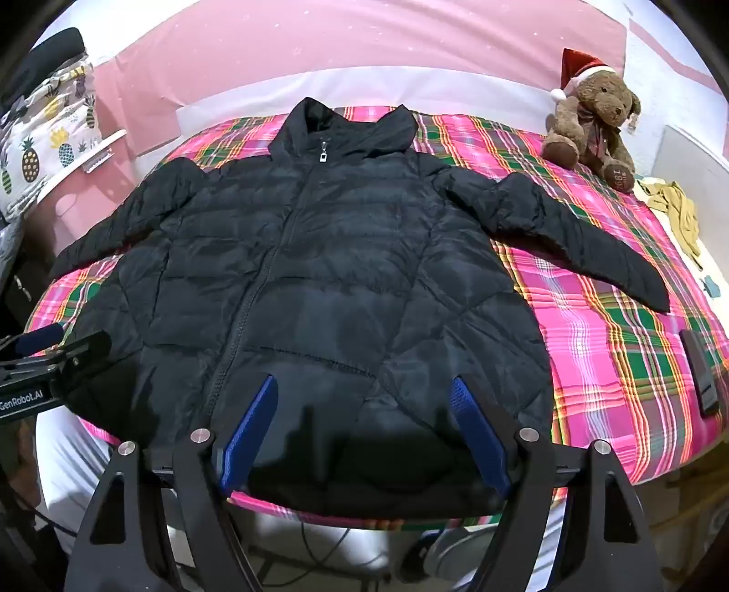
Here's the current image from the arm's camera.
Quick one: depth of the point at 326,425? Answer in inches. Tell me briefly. Around 6.5 inches.
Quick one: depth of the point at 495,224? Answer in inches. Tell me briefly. Around 12.6 inches.
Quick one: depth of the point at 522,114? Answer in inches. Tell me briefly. Around 26.1 inches.
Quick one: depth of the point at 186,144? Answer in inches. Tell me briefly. Around 26.9 inches.
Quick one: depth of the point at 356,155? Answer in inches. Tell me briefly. Around 17.1 inches.
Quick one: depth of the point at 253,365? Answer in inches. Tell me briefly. Around 7.3 inches.
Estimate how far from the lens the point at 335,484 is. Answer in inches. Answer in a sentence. The camera is 5.6 inches from the point at 335,484.
